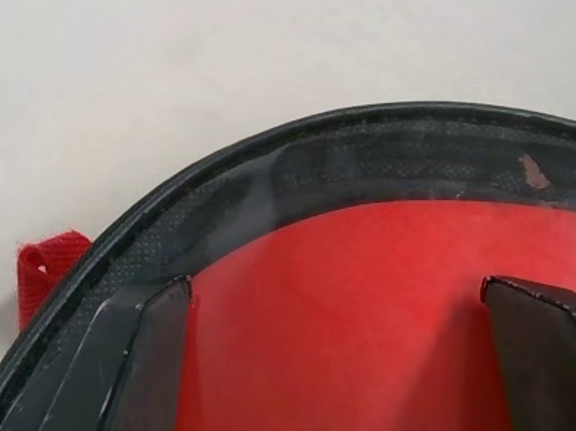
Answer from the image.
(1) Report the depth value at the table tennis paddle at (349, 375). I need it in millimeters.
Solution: 100
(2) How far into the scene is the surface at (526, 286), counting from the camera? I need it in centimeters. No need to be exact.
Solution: 9
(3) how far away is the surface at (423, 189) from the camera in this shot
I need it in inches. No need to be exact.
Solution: 5
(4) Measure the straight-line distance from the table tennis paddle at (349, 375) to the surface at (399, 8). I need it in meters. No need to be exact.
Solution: 0.12
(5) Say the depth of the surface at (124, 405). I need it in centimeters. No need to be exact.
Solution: 6
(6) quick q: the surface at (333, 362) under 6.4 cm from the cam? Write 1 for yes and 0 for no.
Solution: 0
